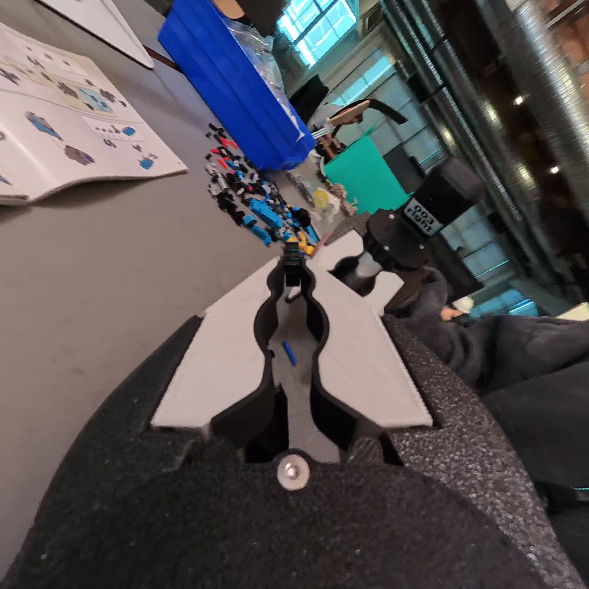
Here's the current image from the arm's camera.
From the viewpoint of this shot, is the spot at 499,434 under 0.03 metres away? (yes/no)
no
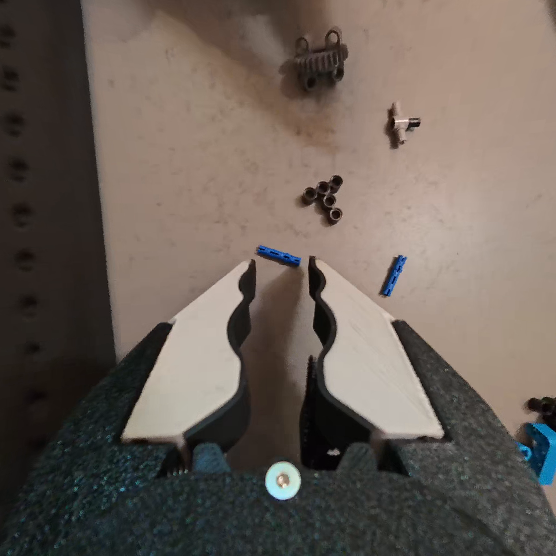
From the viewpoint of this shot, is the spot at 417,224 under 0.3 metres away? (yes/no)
yes
